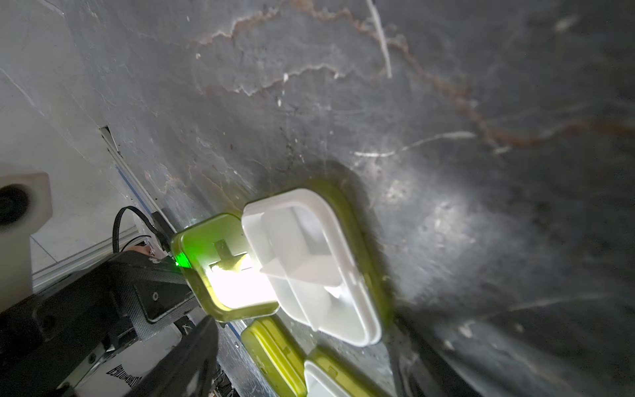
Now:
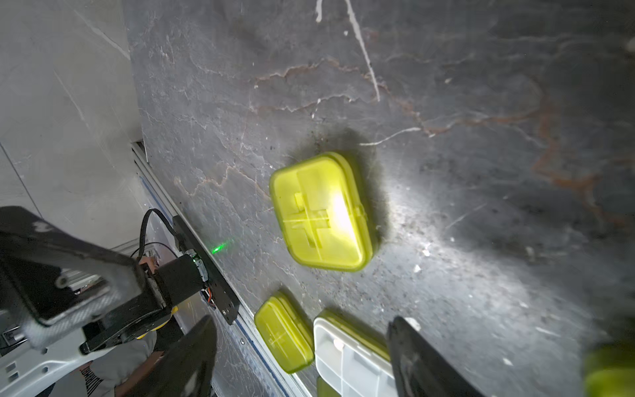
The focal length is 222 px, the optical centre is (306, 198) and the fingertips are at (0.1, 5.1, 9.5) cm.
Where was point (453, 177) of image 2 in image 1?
[542, 234]
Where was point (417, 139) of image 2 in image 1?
[467, 154]
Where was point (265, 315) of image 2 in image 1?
[249, 341]
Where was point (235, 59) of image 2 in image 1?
[166, 13]
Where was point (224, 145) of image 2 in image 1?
[180, 138]
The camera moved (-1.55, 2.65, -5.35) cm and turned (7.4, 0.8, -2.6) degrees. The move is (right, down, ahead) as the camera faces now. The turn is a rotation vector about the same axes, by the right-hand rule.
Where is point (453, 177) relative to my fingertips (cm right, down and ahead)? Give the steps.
Same point in image 1: (542, 234)
Lens distortion: small
With the camera's turn undone = (542, 234) rotated by (-7.4, -0.8, 2.6) degrees = (541, 274)
Disparity in y = 274 - 177 = 97 px
Pixels from centre = 274 - 198 = 76 px
Depth = (focal length * move down - pixels from centre * move ahead) / disparity = (222 * 2.65 - 76 * (-5.35)) / 97 = (588.3 - (-406.6)) / 97 = 994.9 / 97 = 10.3 cm
Right of the camera = (x - centre x) * depth / focal length = (453 - 306) * 10.3 / 222 = 6.8 cm
Down from the camera = (y - centre y) * depth / focal length = (177 - 198) * 10.3 / 222 = -1.0 cm
Offset = (right, down, depth) - fingertips = (6.8, -1.0, 10.3) - (0.1, 5.1, 9.5) = (6.7, -6.1, 0.8) cm
Between the fingers? no
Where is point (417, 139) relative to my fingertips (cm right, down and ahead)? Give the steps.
Same point in image 1: (467, 154)
Lens distortion: small
With the camera's turn undone = (467, 154) rotated by (-7.4, -0.8, 2.6) degrees = (461, 191)
Disparity in y = 191 - 139 = 52 px
Pixels from centre = 191 - 198 = -7 px
Depth = (focal length * move down - pixels from centre * move ahead) / disparity = (222 * 2.65 - (-7) * (-5.35)) / 52 = (588.3 - 37.45) / 52 = 550.85 / 52 = 10.6 cm
Right of the camera = (x - centre x) * depth / focal length = (417 - 306) * 10.6 / 222 = 5.3 cm
Down from the camera = (y - centre y) * depth / focal length = (139 - 198) * 10.6 / 222 = -2.8 cm
Offset = (right, down, depth) - fingertips = (5.3, -2.8, 10.6) - (0.1, 5.1, 9.5) = (5.2, -7.9, 1.1) cm
Between the fingers? no
